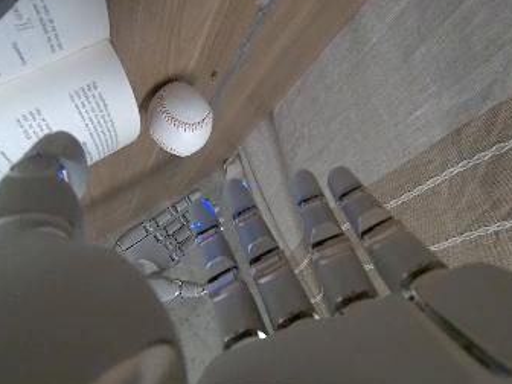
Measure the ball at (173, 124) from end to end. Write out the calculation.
Physical size ≈ 6.9 cm
Opposite edges: (156, 142), (202, 96)
Size in the image = √((202 − 156)² + (142 − 96)²) = 65 px
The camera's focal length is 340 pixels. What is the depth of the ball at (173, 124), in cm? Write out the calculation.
Distance from the camera = focal length × physical size ÷ size in the image = 340 × 6.9 ÷ 65 = 36.1 cm
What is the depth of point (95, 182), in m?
0.514
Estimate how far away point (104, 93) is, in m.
0.236
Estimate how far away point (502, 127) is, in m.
0.477
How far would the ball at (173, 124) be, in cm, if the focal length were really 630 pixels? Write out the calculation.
Distance from the camera = focal length × physical size ÷ size in the image = 630 × 6.9 ÷ 65 = 66.9 cm
